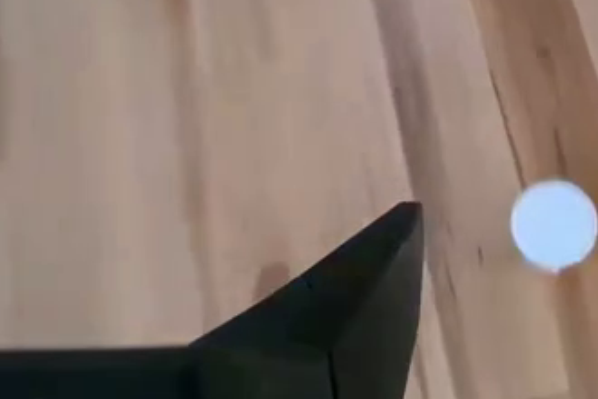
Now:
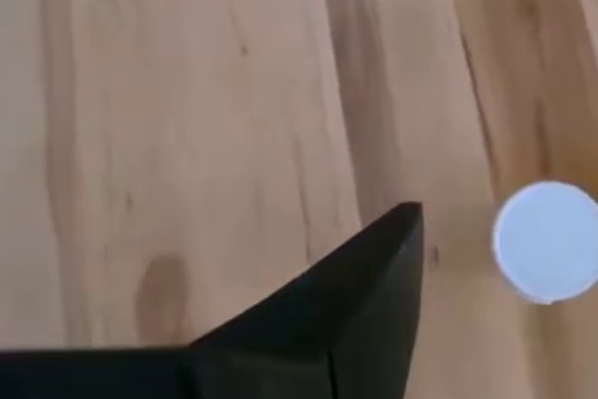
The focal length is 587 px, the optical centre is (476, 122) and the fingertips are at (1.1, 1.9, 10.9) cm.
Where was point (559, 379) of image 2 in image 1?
[584, 351]
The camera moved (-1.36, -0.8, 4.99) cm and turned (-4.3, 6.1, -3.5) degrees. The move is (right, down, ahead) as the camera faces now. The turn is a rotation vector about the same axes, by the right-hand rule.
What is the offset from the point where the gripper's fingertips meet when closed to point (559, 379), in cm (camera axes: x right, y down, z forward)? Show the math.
Same point in image 1: (584, 351)
Lens distortion: small
Without the rotation = (584, 351) rotated by (4.3, -6.1, 3.5) degrees = (506, 303)
Parallax in y = 303 − 379 = -76 px
Pixels from centre = 303 − 122 = 181 px
Depth = (focal length × move down − pixels from centre × move ahead) / parallax = (587 × (-0.8) − 181 × 4.99) / (-76) = (-469.6 − 903.19) / (-76) = -1372.79 / (-76) = 18.1 cm
Right of the camera = (x − centre x) × depth / focal length = (559 − 476) × 18.1 / 587 = 2.6 cm
Down from the camera = (y − centre y) × depth / focal length = (379 − 122) × 18.1 / 587 = 7.9 cm
From the fingertips = (right, down, depth) − fingertips = (2.6, 7.9, 18.1) − (1.1, 1.9, 10.9) = (1.5, 6.0, 7.2) cm
Between the fingers? no
